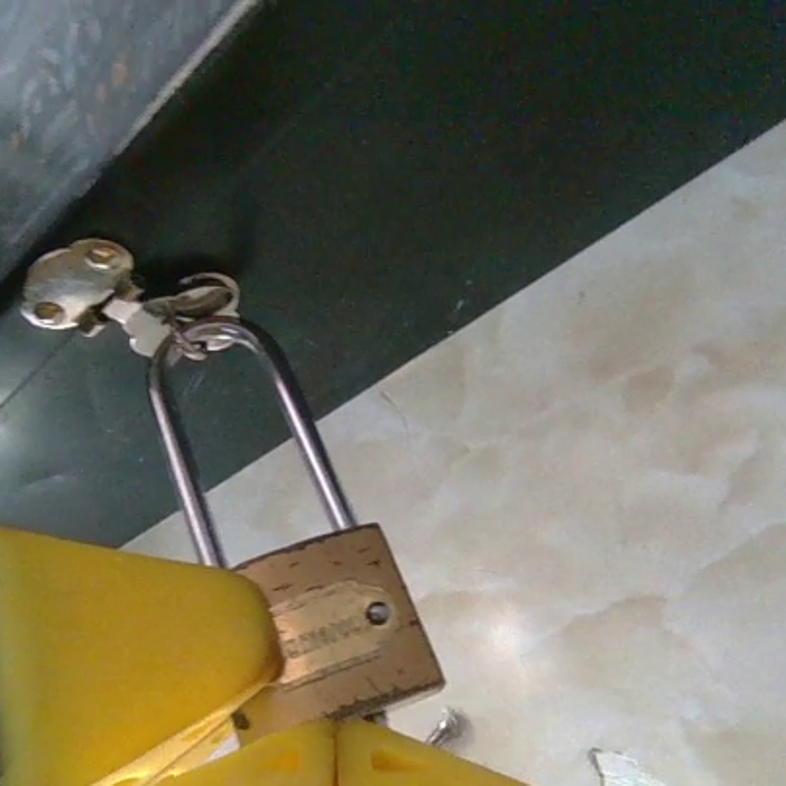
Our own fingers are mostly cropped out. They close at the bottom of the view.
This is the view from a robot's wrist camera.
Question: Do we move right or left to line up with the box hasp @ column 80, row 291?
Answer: The answer is left.

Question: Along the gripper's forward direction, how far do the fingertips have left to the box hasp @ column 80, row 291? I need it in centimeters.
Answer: The box hasp @ column 80, row 291: 5.2 cm.

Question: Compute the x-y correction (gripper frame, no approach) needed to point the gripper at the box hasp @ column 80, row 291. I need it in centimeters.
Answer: Move 4.0 cm left and 4.6 cm up.

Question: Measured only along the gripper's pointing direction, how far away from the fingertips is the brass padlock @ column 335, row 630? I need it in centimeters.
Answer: 1.4 cm forward.

